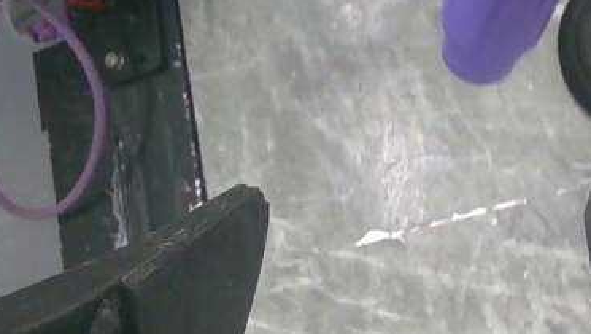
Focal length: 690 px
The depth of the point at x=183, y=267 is 11.4 cm.
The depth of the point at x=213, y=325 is 12.8 cm.
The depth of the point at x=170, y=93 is 53.0 cm.
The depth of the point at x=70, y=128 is 56.2 cm.
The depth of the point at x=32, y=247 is 56.6 cm.
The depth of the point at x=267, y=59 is 49.9 cm.
